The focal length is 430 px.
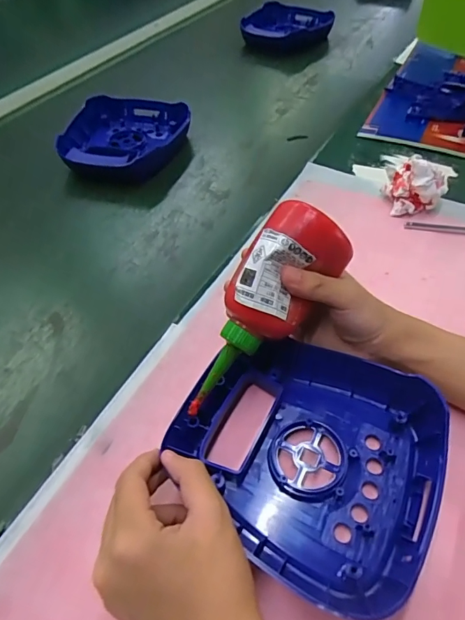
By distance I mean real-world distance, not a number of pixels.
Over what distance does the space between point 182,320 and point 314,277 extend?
157 mm

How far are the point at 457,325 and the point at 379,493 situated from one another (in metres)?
0.190

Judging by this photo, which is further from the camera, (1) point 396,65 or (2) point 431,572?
(1) point 396,65

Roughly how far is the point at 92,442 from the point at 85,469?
0.072 feet

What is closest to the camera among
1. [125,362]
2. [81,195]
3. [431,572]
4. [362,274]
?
[431,572]

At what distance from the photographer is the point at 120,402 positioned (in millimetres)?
363

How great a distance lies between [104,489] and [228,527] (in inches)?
4.41

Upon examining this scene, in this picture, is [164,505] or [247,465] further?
[247,465]

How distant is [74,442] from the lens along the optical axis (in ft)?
1.130

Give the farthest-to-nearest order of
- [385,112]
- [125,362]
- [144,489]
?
[385,112] → [125,362] → [144,489]

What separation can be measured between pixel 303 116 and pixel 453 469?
0.566 metres

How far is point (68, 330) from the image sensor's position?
0.429m

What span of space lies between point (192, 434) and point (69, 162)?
43.0cm

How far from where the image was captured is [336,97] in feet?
2.371

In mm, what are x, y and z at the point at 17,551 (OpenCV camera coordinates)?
(-143, 160, 286)

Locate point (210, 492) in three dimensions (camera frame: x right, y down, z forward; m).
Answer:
(-0.013, 0.109, 0.258)

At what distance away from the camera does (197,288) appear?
471 millimetres

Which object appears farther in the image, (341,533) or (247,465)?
(247,465)

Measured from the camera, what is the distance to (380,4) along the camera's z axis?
1.037 m

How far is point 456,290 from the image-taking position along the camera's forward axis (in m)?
0.437

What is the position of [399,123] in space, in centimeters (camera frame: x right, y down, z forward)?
(25.8, -28.8, 66.6)

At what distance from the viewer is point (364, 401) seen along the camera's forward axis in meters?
0.355

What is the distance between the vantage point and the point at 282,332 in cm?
31.2
